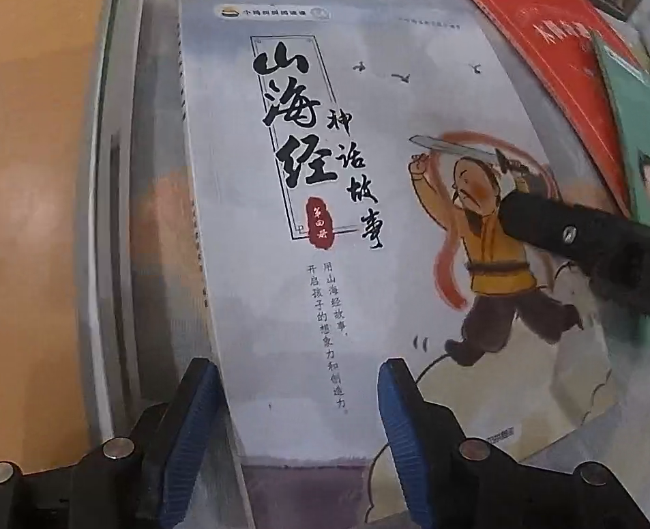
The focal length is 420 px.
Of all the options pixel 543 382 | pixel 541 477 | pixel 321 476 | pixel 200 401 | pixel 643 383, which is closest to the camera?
pixel 541 477

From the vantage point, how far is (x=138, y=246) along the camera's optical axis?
12.8 centimetres

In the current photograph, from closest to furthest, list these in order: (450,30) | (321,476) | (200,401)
(200,401) → (321,476) → (450,30)

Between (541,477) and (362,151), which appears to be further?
(362,151)

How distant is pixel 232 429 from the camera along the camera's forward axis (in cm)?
11.7

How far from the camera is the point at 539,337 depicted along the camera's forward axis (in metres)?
0.15

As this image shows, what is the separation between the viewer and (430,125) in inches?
6.68

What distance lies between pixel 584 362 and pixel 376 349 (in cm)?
10.4

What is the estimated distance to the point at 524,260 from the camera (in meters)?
0.16

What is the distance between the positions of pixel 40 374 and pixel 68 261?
2.8 centimetres

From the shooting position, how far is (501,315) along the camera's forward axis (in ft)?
0.49

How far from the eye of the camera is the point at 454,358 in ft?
0.46

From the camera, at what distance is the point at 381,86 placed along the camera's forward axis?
17.0cm

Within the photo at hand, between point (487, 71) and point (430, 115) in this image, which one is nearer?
point (430, 115)

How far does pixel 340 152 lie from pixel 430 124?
46 millimetres

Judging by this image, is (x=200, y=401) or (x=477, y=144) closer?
(x=200, y=401)

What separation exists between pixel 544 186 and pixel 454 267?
0.07m

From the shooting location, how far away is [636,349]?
0.564ft

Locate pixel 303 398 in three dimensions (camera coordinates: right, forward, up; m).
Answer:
(-0.006, 0.124, -0.041)

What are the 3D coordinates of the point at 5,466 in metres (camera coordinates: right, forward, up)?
(-0.063, 0.058, -0.041)

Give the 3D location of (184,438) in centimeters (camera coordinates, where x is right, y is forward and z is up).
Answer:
(-2.9, 7.9, -3.7)

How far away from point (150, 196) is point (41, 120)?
0.05 meters
